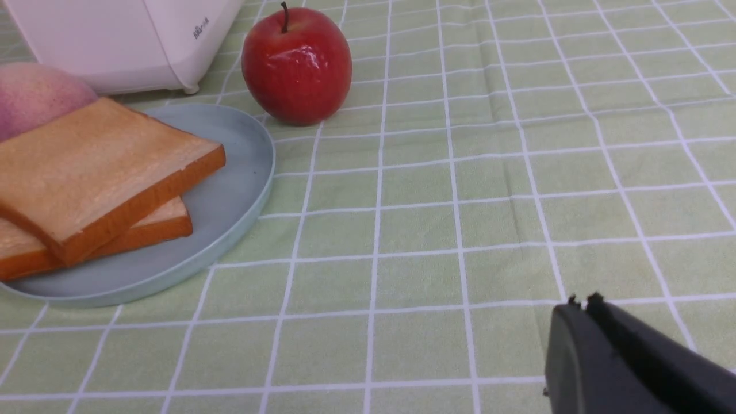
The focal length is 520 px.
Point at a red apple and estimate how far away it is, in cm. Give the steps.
Location: (297, 61)
Opposite edges: (255, 100), (341, 31)
Apparent span = √((341 − 255)² + (100 − 31)²) = 110 px
Real span ≈ 7.8 cm
Distance = focal length × real span ÷ apparent span = 520 × 7.8 ÷ 110 = 36.9 cm
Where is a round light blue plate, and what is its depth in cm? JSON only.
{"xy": [116, 279], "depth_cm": 30.6}
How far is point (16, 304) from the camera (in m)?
0.306
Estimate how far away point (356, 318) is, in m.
0.264
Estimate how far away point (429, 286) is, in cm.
27.1
